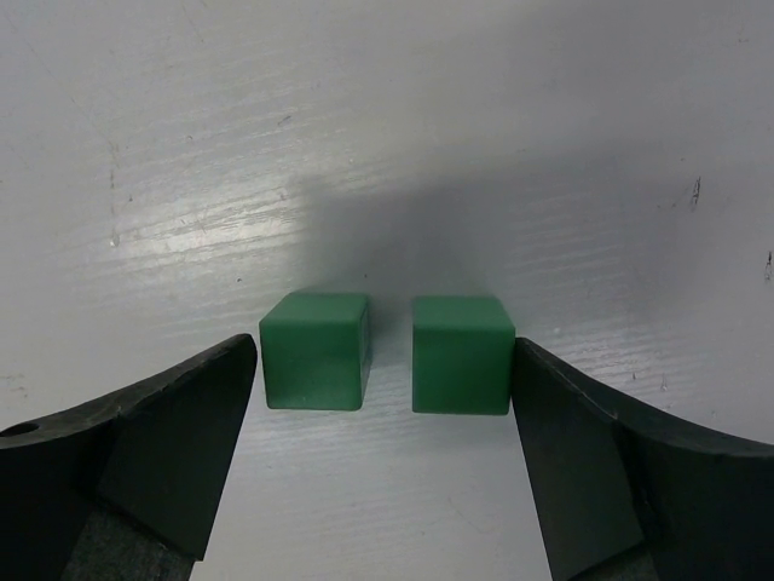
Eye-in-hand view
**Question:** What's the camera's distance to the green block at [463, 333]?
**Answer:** 13.9 cm

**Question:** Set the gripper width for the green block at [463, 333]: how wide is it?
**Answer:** 2.9 cm

